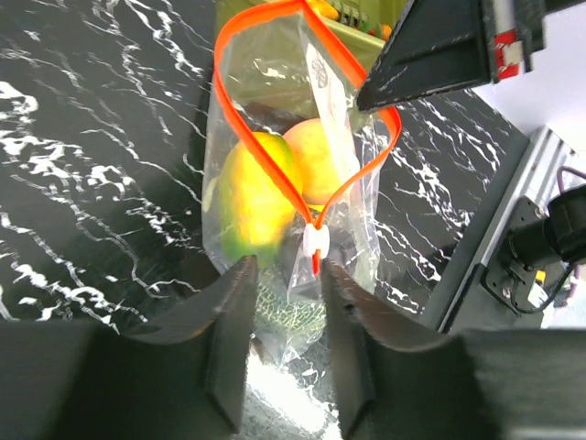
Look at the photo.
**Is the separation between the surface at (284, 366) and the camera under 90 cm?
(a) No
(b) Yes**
(b)

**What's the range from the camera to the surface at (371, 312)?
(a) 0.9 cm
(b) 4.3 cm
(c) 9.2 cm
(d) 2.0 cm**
(c)

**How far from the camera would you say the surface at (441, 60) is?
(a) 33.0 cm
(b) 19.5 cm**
(b)

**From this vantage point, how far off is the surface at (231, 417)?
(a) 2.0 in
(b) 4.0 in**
(b)

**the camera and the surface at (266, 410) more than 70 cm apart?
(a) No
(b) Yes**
(a)

